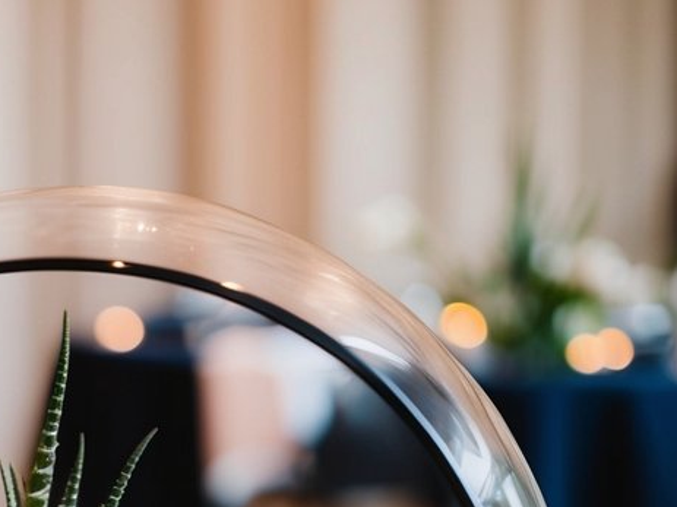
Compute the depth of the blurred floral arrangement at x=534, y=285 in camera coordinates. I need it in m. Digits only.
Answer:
3.61
